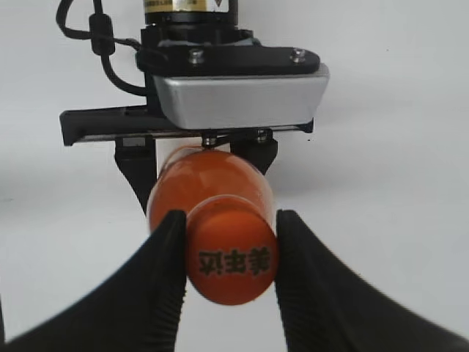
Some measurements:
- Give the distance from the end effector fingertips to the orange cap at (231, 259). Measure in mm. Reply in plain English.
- The gap is 16 mm.
